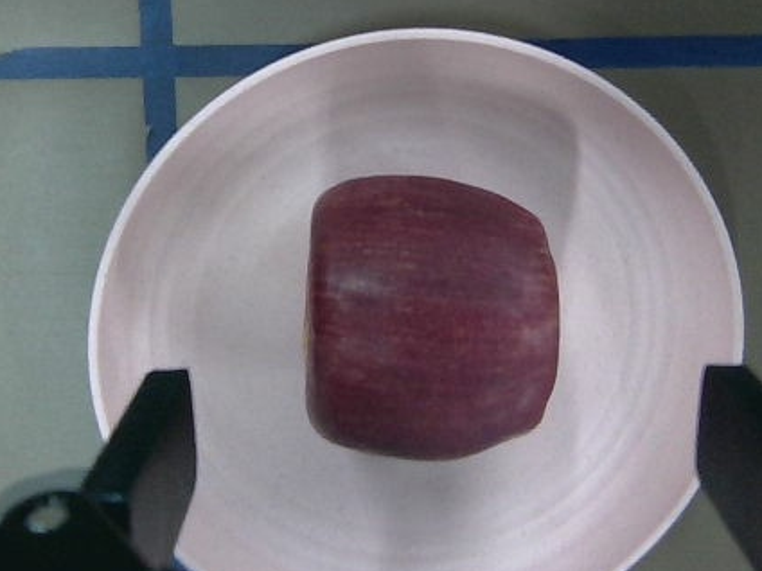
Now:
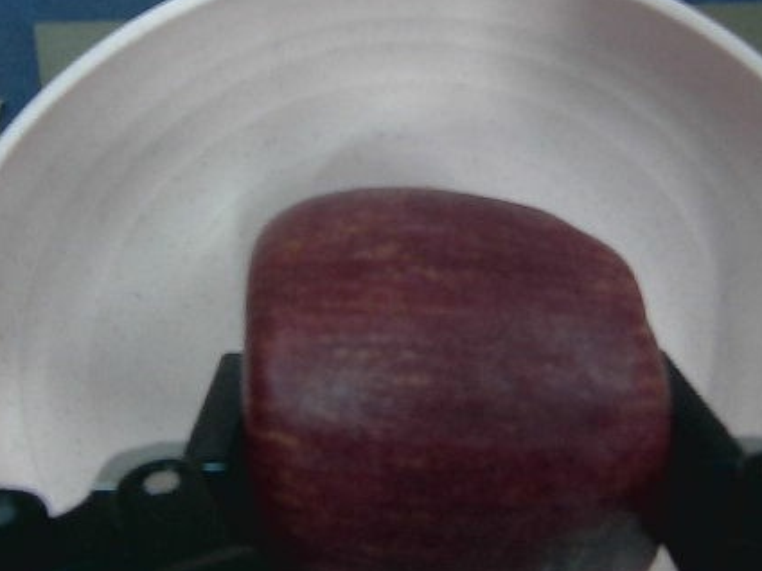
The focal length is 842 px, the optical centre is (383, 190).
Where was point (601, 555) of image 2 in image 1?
[526, 382]
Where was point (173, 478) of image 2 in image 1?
on the gripper
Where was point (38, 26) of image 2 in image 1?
[178, 78]
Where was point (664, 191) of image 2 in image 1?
[580, 192]
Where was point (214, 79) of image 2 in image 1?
[294, 112]
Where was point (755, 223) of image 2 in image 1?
[639, 213]
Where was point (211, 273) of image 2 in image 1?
[281, 244]
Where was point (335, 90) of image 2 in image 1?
[368, 122]
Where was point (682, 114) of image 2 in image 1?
[588, 140]
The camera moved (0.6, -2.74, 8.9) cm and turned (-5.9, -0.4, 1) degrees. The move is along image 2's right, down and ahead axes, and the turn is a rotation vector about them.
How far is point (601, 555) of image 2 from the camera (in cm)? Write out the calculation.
Match in image 1: (526, 382)
Lens distortion: small
Without the rotation = (526, 382) rotated by (5.9, 0.4, -1) degrees = (532, 290)
Parallax in y = 290 − 555 = -265 px
Pixels from centre = 290 − 190 = 100 px
Depth = (focal length × move down − pixels from centre × move ahead) ÷ parallax = (842 × (-2.74) − 100 × 8.9) ÷ (-265) = (-2307.08 − 890) ÷ (-265) = -3197.08 ÷ (-265) = 12.1 cm
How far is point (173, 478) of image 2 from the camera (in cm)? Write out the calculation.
Match in image 1: it moves with the camera, so can't triangulate
Depth ≈ 10.7 cm
